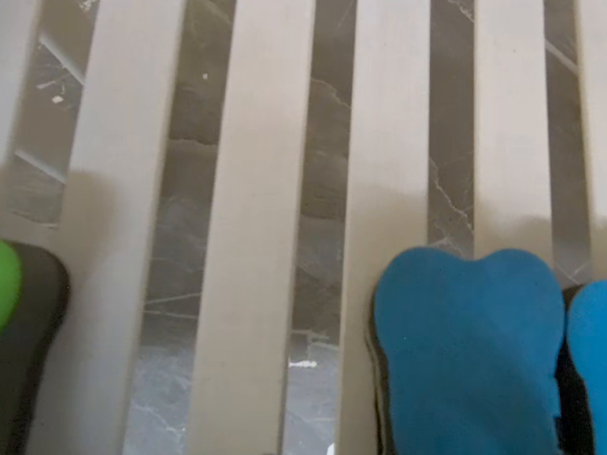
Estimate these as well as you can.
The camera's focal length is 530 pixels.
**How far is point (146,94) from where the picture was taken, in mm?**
Point (146,94) sits about 135 millimeters away.

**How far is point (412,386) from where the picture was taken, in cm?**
Point (412,386) sits about 9.9 centimeters away.

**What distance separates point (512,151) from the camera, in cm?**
Close to 12.8 centimeters.

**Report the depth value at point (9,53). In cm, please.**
Approximately 13.9 centimeters.

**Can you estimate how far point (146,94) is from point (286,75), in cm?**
I get 3.3 centimeters.

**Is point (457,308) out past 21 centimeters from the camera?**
No.

